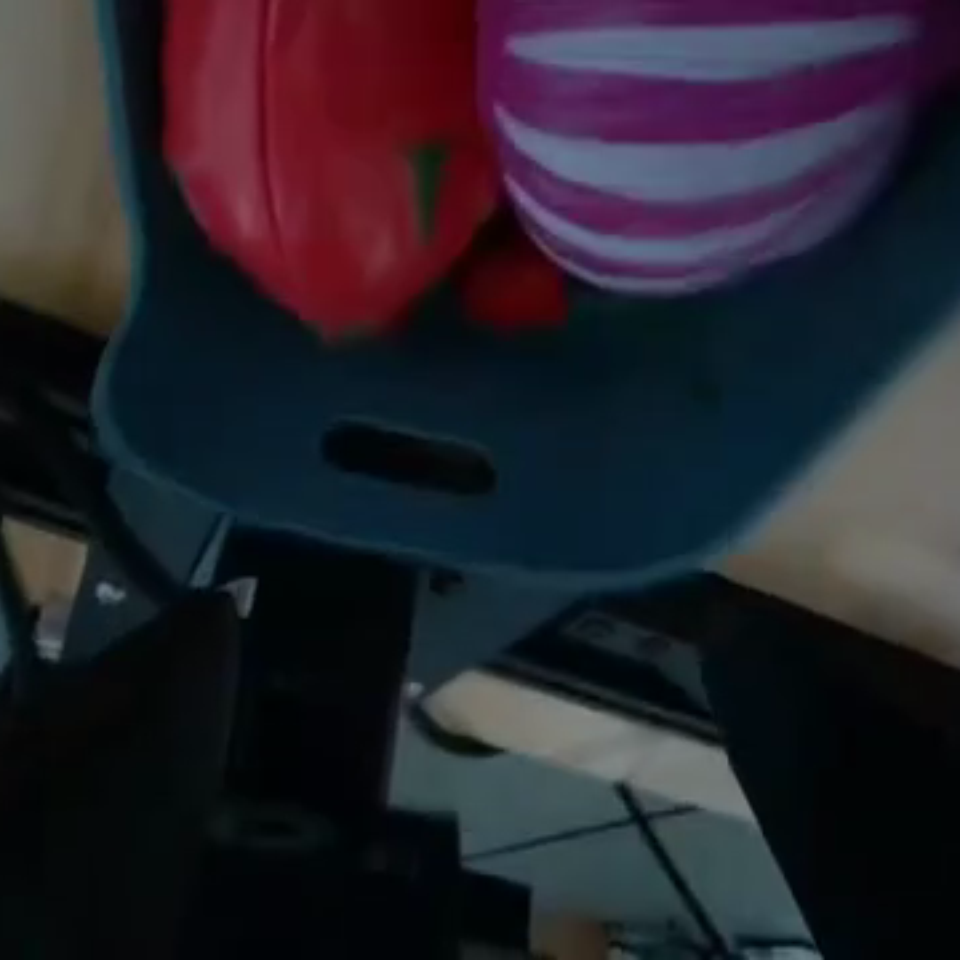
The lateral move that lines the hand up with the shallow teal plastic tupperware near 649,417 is 3.4 cm to the right.
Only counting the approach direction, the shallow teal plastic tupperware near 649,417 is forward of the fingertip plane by 4.9 cm.
